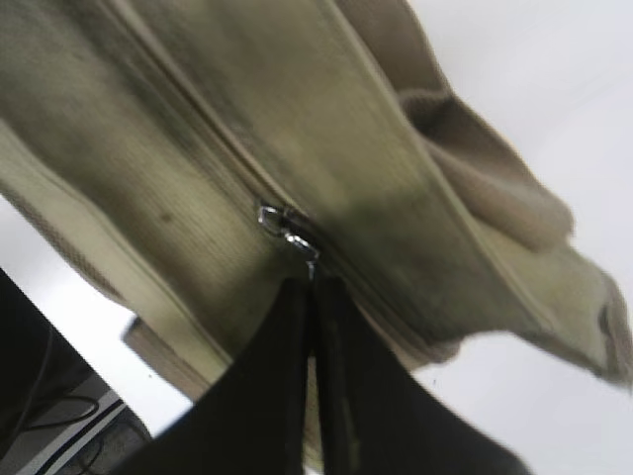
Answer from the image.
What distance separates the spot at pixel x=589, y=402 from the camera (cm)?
34.1 centimeters
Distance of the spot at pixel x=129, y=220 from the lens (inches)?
4.6 inches
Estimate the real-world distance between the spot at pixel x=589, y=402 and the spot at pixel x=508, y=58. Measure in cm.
24.1 centimeters
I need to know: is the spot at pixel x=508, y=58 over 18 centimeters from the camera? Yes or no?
yes
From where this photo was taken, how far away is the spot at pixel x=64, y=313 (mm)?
296 millimeters
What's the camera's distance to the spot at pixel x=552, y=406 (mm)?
338 millimeters
